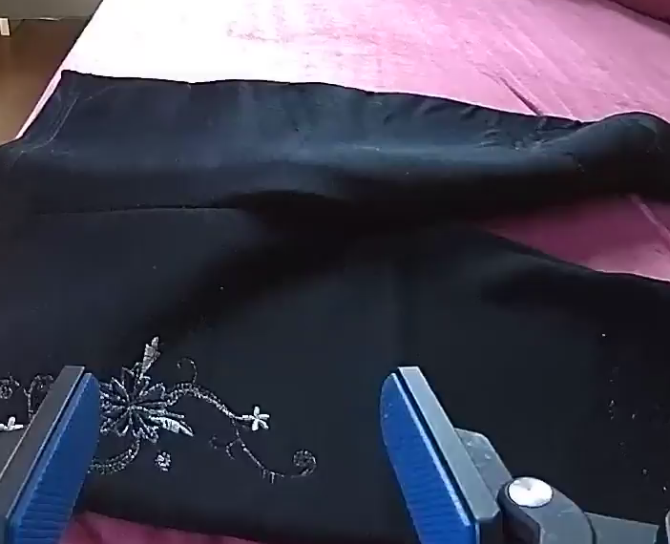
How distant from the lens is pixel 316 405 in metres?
0.291

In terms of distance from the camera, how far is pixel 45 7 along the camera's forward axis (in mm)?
1396

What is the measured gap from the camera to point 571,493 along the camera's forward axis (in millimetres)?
280

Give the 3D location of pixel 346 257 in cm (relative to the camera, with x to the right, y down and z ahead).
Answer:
(0.7, -0.9, 36.2)

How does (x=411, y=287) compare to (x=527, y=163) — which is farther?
(x=527, y=163)

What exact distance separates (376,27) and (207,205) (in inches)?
17.40

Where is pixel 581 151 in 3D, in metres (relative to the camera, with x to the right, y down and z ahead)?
(0.202, -0.092, 0.439)

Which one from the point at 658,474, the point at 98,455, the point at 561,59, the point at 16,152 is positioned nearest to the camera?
the point at 98,455

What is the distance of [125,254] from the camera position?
1.033 feet

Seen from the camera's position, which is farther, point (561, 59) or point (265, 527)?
point (561, 59)

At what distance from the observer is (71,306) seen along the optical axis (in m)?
0.286

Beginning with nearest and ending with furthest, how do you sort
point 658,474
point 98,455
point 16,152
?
1. point 98,455
2. point 658,474
3. point 16,152

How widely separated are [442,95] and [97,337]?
0.420m

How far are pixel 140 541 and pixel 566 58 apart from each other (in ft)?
2.511

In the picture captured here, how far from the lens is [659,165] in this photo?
1.554 ft

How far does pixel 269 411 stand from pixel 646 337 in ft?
0.847

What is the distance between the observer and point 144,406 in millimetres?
266

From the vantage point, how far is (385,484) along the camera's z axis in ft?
0.878

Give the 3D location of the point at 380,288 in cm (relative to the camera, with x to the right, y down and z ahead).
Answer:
(2.7, 1.0, 35.1)

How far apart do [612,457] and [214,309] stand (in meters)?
0.243

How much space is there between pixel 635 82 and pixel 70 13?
1442 millimetres

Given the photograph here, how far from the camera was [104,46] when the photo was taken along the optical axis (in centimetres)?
56.2
